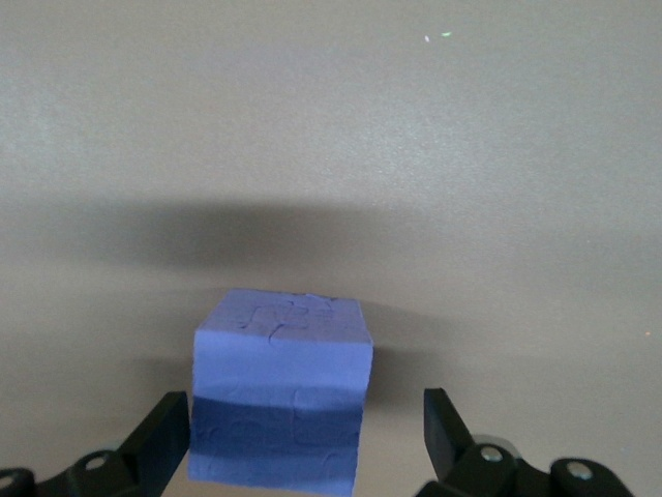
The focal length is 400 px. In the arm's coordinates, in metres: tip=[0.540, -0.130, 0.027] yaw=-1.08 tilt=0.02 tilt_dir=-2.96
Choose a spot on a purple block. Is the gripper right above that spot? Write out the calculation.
Purple block: pixel (279, 374)
Where the gripper would land: (307, 395)
Gap right in the picture ≈ -0.007 m
Gap up in the picture ≈ 0.022 m
Picture right, in the arm's axes = (cos(yaw), sin(yaw)) = (cos(-1.08), sin(-1.08)) = (0.471, -0.882)
Picture up, in the arm's axes = (-sin(yaw), cos(yaw)) = (0.882, 0.471)
Move = gap right × picture right + gap up × picture up = -0.007 × (0.471, -0.882) + 0.022 × (0.882, 0.471) = (0.016, 0.017) m
Goal = tip + move = (0.540, -0.130) + (0.016, 0.017) = (0.556, -0.113) m
Length of the move = √(0.016² + 0.017²) = 0.023 m
Lined up (within 0.02 m)? 0.023 ≥ 0.02, so no
